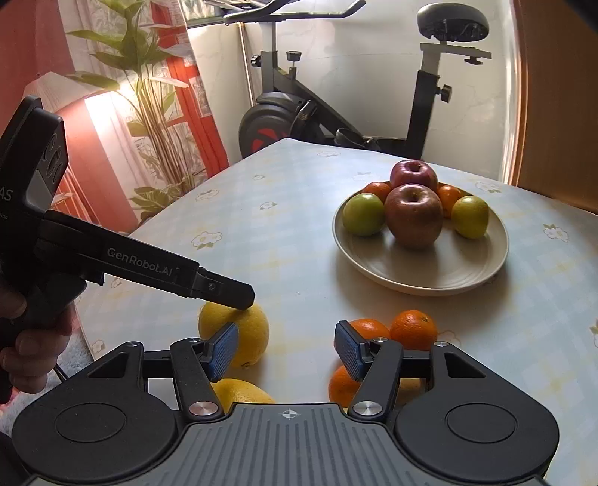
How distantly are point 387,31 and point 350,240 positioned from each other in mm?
988

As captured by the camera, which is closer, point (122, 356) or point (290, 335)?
point (122, 356)

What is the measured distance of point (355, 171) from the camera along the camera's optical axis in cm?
44.4

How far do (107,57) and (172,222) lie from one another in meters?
0.567

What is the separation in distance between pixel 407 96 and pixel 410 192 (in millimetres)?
910

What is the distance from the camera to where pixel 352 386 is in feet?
0.525

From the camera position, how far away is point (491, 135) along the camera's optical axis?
0.744 meters

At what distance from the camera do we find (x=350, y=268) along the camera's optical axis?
27.9cm

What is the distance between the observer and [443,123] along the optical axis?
849mm

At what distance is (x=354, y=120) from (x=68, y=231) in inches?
48.45

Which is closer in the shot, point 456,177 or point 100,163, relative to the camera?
point 456,177

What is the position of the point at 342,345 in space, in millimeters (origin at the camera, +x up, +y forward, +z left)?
(-37, 118, -25)

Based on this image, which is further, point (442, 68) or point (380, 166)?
point (442, 68)

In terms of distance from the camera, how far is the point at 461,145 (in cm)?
85.7

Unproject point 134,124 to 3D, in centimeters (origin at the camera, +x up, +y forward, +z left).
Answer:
(38.8, 63.7, 43.4)

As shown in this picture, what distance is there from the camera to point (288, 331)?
238 mm

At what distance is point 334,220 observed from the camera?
0.299m

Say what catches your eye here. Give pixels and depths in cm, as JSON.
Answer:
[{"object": "wide shallow cream plate", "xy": [422, 277], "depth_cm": 24.3}]
